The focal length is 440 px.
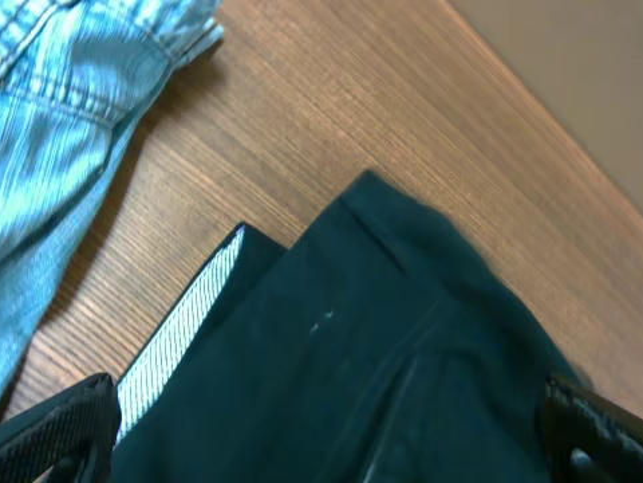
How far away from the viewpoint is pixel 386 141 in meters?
0.283

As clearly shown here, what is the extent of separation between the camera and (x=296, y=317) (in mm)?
223

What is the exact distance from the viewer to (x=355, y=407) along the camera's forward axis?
0.729 ft

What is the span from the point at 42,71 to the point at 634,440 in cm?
19.7

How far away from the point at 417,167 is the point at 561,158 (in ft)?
0.516

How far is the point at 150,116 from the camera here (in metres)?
0.222

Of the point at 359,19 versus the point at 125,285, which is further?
the point at 359,19

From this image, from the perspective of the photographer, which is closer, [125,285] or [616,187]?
[125,285]

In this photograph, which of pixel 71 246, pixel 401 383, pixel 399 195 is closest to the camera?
pixel 71 246

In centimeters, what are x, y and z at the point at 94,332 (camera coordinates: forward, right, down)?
(18.3, -9.5, 3.8)

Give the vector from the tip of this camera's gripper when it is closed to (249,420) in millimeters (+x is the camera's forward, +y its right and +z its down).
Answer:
(103, -34, 47)

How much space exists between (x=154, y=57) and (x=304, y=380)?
0.542 feet

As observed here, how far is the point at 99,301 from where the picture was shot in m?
0.187

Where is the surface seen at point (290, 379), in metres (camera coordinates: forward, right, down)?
(0.211, -0.015, 0.067)

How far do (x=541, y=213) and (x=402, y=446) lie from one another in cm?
20.5

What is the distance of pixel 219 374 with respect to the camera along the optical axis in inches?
7.81

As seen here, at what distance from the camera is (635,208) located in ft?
1.255

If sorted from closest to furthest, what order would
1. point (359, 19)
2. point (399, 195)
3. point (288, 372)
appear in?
point (288, 372) < point (399, 195) < point (359, 19)

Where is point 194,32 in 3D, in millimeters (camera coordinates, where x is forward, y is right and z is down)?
(204, -59, -98)

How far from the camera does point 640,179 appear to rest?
361 millimetres

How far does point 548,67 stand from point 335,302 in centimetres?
26.8

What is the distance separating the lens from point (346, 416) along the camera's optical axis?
0.718 ft

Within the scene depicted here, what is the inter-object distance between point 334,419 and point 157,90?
183 millimetres

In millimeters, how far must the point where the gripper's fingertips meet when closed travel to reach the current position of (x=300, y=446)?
127

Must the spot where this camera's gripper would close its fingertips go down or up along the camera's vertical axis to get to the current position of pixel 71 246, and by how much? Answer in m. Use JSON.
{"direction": "up", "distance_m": 0.032}

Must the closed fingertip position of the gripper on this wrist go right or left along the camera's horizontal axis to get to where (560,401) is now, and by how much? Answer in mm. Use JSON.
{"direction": "right", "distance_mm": 47}

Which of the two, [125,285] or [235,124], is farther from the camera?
[235,124]
